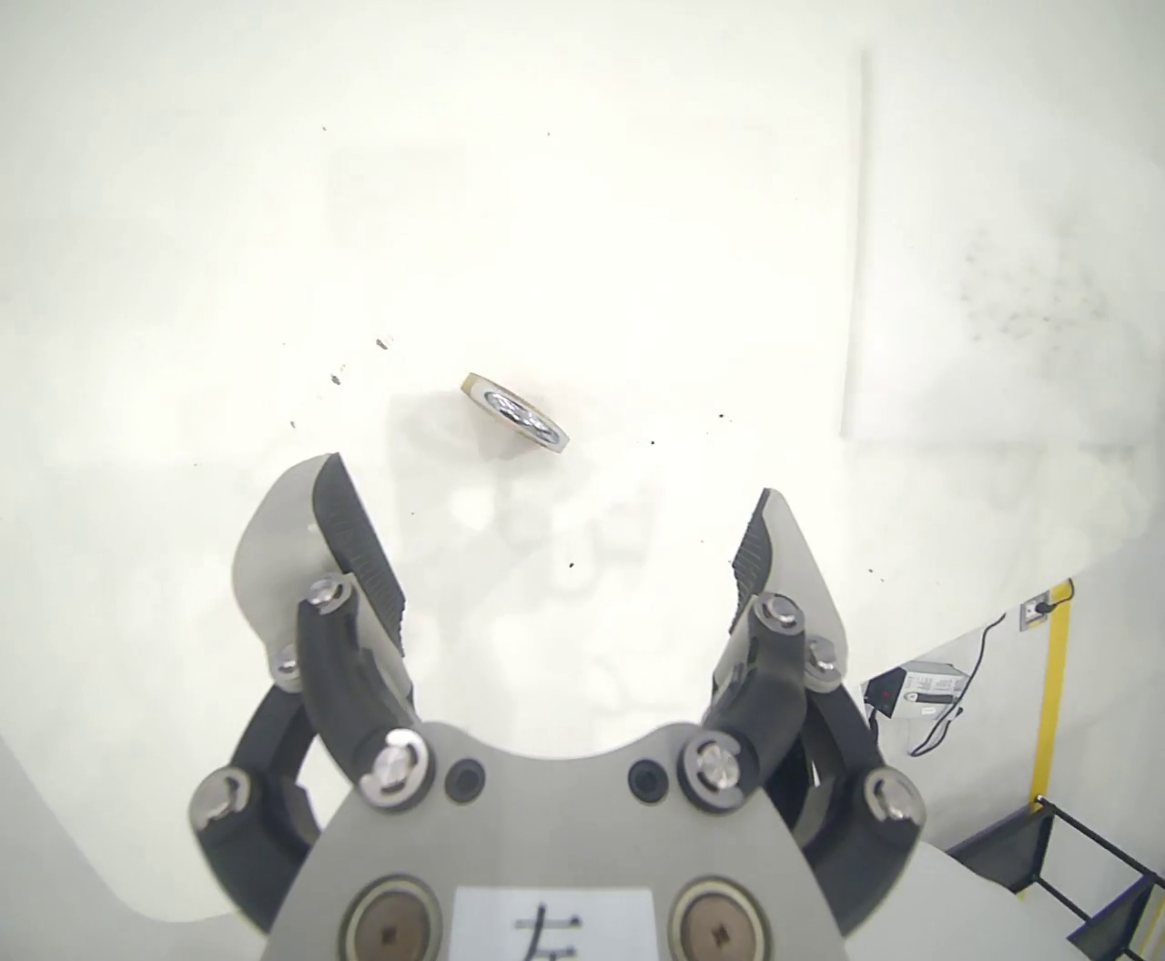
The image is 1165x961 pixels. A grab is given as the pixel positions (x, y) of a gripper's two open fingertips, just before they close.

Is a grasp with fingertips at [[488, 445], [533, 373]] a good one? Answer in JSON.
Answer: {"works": true}

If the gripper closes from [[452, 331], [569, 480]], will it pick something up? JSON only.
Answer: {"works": true}

